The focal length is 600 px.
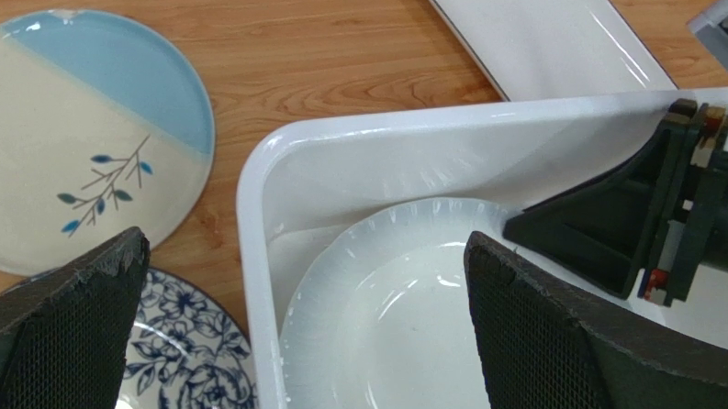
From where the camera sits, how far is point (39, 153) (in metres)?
0.405

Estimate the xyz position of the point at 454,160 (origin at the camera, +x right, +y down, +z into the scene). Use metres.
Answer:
(0.053, -0.026, 0.359)

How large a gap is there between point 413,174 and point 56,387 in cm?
28.9

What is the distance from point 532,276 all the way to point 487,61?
426mm

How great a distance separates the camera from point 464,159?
1.177 ft

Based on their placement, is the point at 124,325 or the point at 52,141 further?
the point at 52,141

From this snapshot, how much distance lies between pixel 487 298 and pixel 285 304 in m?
0.282

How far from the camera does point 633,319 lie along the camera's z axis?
0.317 ft

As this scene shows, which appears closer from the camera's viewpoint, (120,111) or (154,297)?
(154,297)

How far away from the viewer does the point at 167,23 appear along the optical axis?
46.6 centimetres

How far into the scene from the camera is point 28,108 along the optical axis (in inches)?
16.17

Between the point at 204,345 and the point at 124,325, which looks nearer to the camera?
the point at 124,325

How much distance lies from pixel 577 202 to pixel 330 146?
5.70 inches

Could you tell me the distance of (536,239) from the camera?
0.365m

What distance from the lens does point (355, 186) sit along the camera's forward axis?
0.363 metres

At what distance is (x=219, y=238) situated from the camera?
0.430 m

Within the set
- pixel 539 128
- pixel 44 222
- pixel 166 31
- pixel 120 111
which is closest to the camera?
pixel 539 128

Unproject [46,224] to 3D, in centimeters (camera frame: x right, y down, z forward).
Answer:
(-22.0, 1.4, 39.4)

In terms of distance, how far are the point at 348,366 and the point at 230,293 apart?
0.112m

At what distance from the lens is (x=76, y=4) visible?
45.0cm

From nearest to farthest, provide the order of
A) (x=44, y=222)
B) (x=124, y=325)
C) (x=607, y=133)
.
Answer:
(x=124, y=325) → (x=607, y=133) → (x=44, y=222)

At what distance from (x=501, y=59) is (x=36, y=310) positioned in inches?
19.34

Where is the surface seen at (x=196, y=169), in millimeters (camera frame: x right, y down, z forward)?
(-125, -26, 431)
